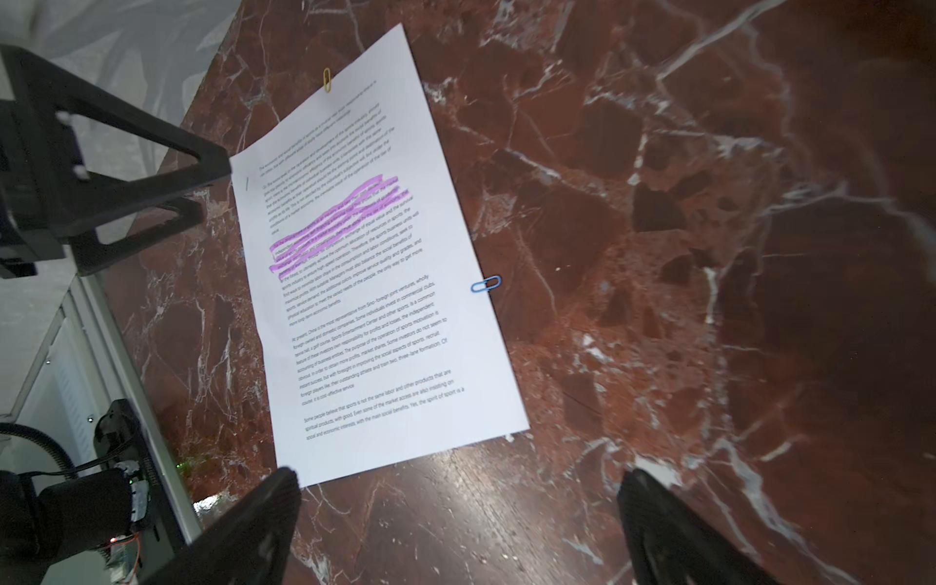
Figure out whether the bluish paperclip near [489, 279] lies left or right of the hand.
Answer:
right
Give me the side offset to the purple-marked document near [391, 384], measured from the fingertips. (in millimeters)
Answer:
left by 50 mm
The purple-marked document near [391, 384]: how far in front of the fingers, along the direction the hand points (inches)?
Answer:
approximately 4.9 in
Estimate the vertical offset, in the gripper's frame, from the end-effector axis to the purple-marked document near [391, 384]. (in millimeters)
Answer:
down by 75 mm
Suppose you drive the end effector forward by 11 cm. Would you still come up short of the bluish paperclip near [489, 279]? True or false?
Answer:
true
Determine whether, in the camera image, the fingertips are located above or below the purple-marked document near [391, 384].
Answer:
below
